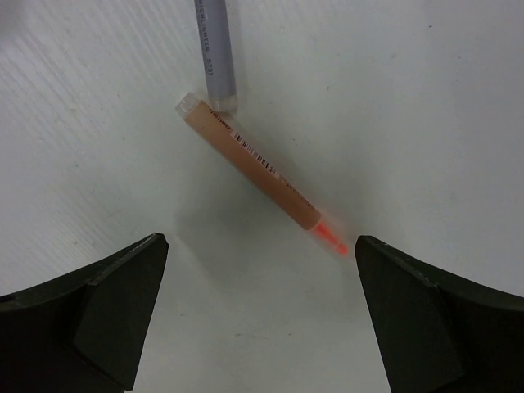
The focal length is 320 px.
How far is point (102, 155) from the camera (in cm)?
14.3
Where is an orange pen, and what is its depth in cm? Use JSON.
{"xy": [205, 120], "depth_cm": 13.7}
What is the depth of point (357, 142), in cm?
14.5
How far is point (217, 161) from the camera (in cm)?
14.7
